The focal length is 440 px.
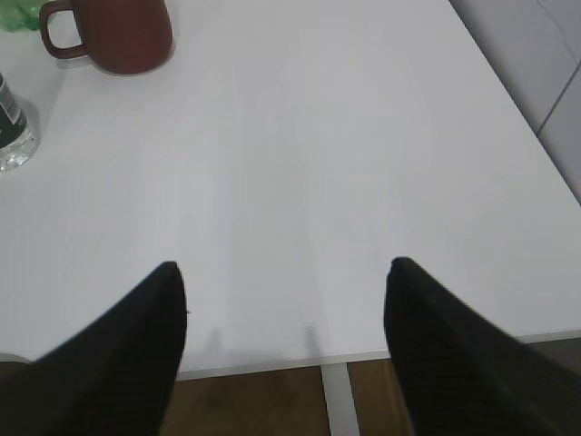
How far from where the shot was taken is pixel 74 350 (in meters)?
0.077

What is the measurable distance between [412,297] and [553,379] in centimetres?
3.5

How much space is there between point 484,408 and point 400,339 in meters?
0.041

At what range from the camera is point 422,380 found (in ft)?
0.316

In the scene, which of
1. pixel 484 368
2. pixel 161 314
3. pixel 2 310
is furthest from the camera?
pixel 2 310

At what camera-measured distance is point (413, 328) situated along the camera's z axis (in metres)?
0.100

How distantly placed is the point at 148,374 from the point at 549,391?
0.072 metres

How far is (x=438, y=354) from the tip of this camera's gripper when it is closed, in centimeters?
4.5

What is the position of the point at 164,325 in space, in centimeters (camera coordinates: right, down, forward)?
(-2.9, 2.8, 10.1)

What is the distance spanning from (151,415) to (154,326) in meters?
0.018

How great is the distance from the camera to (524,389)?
0.213 feet

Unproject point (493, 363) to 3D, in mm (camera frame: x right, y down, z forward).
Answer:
(32, 26, 72)

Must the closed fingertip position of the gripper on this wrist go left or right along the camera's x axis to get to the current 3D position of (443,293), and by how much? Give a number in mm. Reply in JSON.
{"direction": "right", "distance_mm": 34}

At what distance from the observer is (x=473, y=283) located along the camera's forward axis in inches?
11.74

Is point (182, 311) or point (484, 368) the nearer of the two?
point (484, 368)

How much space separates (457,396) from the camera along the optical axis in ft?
0.258

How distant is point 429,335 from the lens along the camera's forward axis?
0.091m

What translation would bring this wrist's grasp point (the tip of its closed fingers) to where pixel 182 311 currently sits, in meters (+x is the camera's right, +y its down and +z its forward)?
(-0.027, 0.003, -0.007)

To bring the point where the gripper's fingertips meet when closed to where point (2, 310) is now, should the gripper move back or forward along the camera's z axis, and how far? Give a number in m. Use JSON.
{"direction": "forward", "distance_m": 0.158}

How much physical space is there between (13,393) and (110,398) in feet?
0.046

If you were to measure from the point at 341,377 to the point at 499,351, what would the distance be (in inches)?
8.16

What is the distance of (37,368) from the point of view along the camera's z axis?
72 mm

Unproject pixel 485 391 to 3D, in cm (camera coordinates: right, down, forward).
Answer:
(2.9, 2.9, 6.8)

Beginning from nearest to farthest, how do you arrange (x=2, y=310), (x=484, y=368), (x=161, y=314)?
(x=484, y=368), (x=161, y=314), (x=2, y=310)

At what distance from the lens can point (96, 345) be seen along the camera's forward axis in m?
0.079

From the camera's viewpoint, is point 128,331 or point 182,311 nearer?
point 128,331
